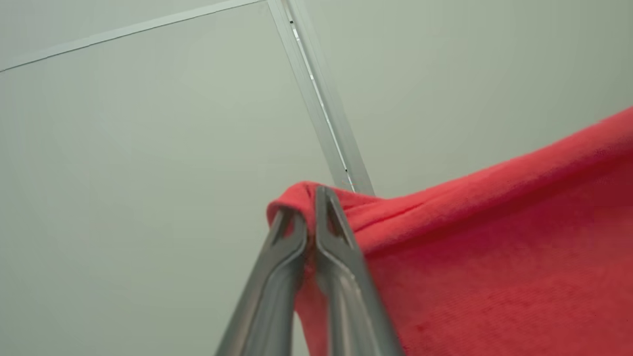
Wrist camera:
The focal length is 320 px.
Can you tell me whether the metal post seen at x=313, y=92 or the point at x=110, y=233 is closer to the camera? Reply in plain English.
The point at x=110, y=233, it seems.
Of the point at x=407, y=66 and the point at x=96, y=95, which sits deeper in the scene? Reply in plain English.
The point at x=407, y=66 sits farther back.
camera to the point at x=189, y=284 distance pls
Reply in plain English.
That's 500mm.
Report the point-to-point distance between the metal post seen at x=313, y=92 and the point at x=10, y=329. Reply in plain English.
Straight line: 587mm.
